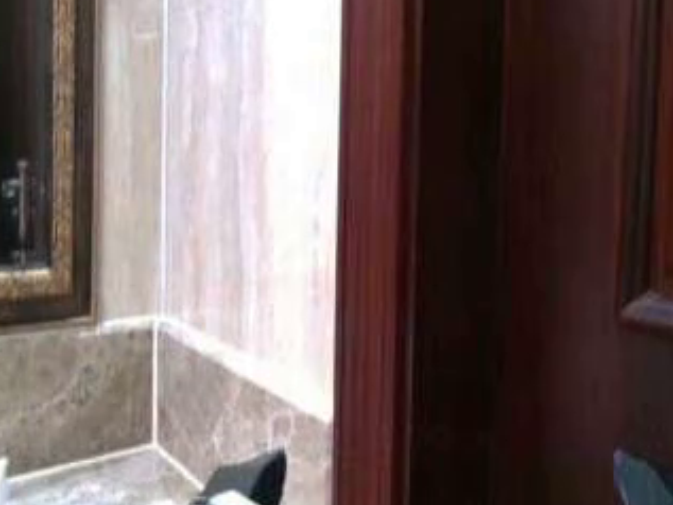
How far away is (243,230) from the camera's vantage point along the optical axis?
0.701 m

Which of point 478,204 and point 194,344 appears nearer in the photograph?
point 478,204

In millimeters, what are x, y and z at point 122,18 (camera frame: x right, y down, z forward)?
(-242, -200, 809)

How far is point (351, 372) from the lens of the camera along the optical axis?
0.539 m

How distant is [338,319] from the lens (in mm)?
546

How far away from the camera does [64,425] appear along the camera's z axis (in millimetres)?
783

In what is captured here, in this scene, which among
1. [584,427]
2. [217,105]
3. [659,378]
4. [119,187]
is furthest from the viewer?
[119,187]

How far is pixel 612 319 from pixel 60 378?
582 millimetres

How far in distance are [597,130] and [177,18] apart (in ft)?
1.682

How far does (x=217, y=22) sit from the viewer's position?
737mm

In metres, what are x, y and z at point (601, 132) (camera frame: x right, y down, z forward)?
(0.191, -0.065, 0.479)

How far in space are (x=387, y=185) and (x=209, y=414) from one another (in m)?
0.317

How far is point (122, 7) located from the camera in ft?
2.650

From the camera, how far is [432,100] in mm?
512

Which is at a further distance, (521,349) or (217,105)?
(217,105)

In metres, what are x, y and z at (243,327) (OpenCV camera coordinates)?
(-0.092, 0.056, 0.700)

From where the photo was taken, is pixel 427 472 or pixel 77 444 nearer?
pixel 427 472

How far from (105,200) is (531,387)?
0.514 metres

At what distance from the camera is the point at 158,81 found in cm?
83.6

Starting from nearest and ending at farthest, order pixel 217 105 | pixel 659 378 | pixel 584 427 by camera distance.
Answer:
pixel 659 378, pixel 584 427, pixel 217 105

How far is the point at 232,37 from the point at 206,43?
5.5 centimetres

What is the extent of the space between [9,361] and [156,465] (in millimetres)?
169

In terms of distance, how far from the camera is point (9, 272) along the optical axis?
0.731 meters
